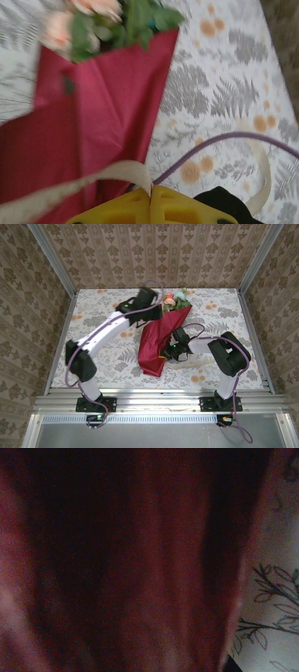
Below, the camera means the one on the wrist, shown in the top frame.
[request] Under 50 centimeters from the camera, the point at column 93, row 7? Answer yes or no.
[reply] Yes
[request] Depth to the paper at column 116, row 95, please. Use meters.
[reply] About 0.299 meters
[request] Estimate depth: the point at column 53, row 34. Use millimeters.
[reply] About 281 millimeters
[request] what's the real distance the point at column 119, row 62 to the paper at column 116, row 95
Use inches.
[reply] About 1.9 inches
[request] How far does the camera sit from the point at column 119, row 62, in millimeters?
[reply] About 305 millimeters
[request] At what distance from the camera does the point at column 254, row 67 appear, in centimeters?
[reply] About 51.1 centimeters
